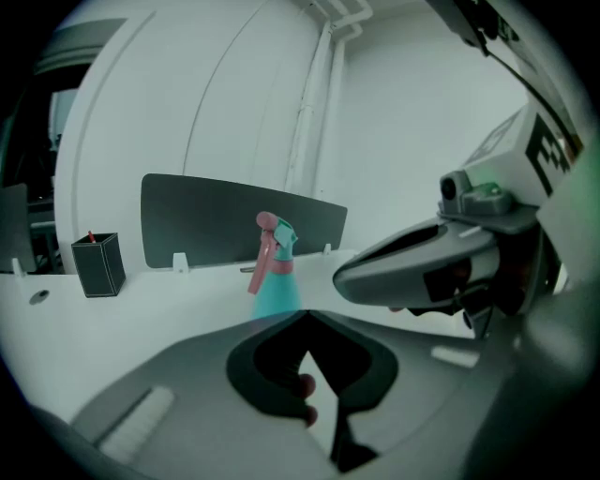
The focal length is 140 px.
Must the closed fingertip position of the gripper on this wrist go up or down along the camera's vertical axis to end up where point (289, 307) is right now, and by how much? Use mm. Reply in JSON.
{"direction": "down", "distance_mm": 28}

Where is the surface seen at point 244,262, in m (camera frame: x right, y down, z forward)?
(-0.187, 0.077, 0.437)

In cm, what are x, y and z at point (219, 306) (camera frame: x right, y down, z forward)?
(-16.5, 13.5, 24.6)

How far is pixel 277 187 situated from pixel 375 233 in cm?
56.4

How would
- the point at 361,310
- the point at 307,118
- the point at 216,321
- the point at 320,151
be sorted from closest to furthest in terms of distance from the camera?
the point at 216,321 < the point at 361,310 < the point at 307,118 < the point at 320,151

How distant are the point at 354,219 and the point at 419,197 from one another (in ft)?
1.126

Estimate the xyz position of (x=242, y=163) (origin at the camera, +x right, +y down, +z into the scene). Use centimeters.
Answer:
(-26.9, -34.3, 56.9)

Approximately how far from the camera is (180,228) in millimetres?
288

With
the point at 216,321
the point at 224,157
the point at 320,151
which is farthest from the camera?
the point at 320,151

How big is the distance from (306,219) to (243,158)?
40.3 centimetres

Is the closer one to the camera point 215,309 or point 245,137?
point 215,309

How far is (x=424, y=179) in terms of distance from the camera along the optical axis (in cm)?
48.3

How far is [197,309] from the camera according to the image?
0.218 m

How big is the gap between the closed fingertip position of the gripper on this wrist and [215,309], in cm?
23.1

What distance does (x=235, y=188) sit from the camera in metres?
0.351

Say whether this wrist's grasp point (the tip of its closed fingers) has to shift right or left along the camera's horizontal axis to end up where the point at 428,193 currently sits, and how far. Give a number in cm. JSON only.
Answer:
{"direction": "right", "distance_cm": 54.4}

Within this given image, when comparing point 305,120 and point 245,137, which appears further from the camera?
point 305,120

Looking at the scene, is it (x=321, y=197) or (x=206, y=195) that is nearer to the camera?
(x=206, y=195)

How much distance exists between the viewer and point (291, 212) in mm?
492

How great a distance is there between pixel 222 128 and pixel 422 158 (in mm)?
889

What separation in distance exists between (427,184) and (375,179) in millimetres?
250

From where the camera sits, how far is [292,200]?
0.478 meters

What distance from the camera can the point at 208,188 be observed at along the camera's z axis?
0.307 metres

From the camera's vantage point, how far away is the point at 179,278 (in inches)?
11.19

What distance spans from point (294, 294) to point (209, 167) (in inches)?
23.79

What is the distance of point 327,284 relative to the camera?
40.6 centimetres

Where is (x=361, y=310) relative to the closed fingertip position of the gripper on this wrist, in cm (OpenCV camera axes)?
(13.4, 11.8, 19.2)
